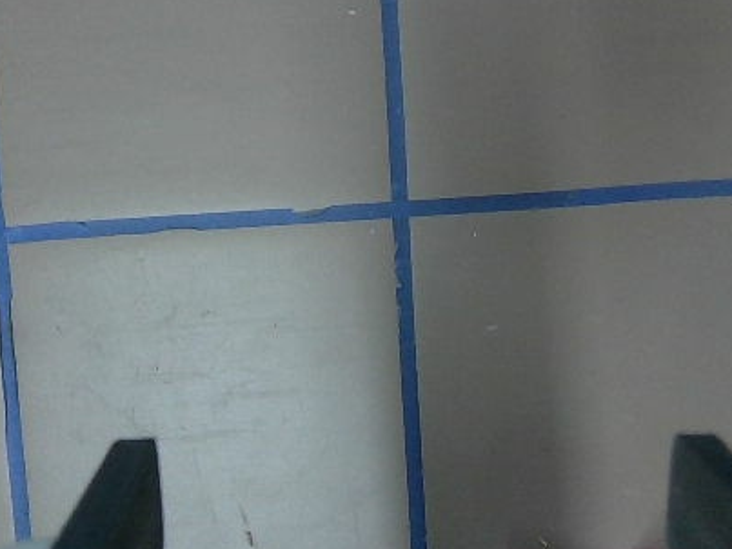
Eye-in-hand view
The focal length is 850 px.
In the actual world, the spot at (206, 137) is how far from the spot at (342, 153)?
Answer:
81 mm
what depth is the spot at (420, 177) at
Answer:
499 mm
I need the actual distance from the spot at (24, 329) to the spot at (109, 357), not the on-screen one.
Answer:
53 mm
